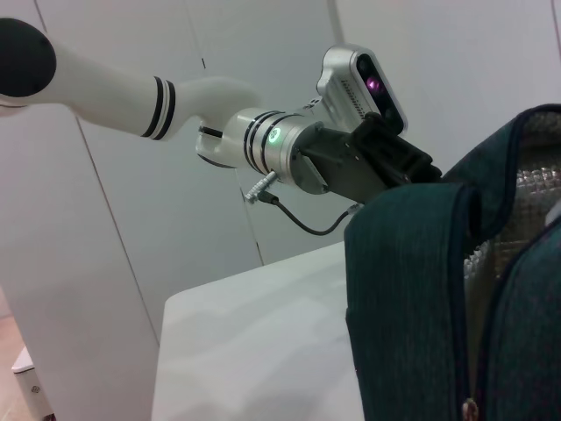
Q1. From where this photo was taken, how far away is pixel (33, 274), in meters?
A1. 1.592 meters

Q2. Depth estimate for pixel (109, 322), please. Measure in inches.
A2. 65.5 inches

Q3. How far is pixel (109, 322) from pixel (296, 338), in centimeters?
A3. 124.6 centimeters

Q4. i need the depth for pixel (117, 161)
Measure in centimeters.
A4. 153.4 centimeters

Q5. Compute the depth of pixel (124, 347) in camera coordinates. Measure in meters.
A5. 1.695 meters

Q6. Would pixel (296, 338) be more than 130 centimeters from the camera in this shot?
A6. no

